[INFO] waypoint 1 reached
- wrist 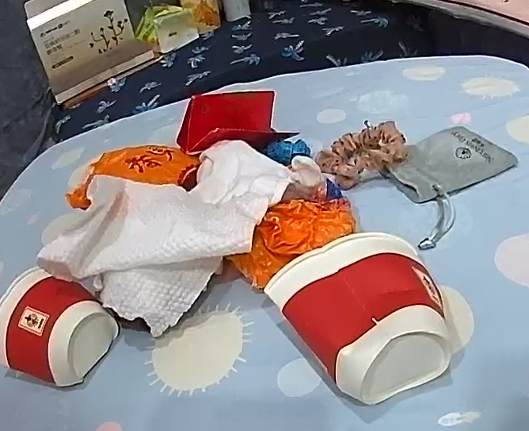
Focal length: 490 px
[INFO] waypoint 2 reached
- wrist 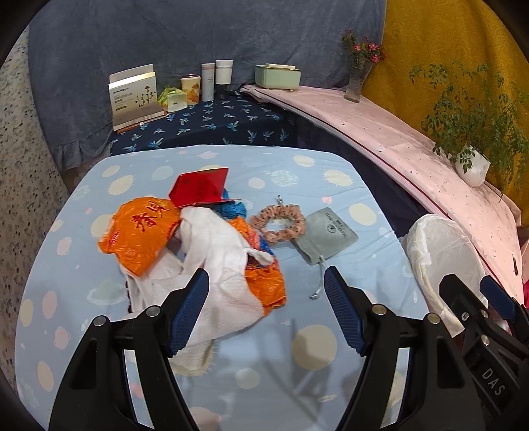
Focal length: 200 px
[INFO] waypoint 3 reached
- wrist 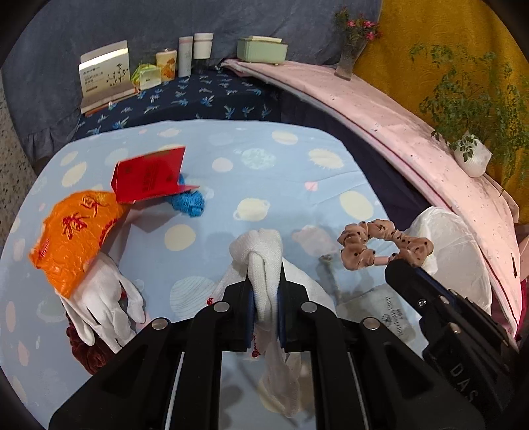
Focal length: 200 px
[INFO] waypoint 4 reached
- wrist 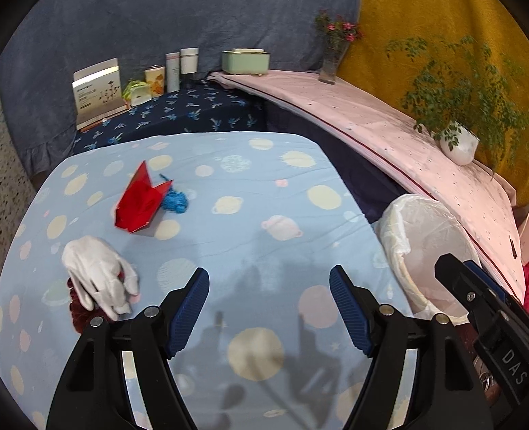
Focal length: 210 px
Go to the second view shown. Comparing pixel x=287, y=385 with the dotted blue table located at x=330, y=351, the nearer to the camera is pixel x=287, y=385.
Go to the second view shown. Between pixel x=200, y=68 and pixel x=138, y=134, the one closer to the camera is pixel x=138, y=134.
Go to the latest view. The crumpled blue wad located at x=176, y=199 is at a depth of 10.2 inches.
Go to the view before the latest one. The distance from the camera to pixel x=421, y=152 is 15.6 inches.
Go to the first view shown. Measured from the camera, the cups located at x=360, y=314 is 8.8 inches away.
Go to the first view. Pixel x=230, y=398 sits 9.9 inches from the camera.
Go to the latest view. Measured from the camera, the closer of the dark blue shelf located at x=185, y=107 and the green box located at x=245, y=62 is the dark blue shelf.
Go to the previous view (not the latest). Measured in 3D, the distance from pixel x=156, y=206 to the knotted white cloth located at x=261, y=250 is 6.9 inches.
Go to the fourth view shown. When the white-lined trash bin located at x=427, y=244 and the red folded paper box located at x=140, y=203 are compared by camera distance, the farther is the white-lined trash bin.
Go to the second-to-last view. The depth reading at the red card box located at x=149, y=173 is 7.5 inches.
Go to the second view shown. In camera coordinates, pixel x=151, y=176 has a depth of 13.8 inches.
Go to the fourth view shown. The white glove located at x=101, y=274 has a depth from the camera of 6.0 inches.
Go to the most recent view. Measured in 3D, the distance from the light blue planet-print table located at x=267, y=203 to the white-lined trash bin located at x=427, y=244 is 14.7 inches.
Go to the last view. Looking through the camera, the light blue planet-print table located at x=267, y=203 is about 11.5 inches away.
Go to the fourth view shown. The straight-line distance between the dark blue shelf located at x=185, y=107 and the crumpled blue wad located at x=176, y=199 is 20.8 inches.
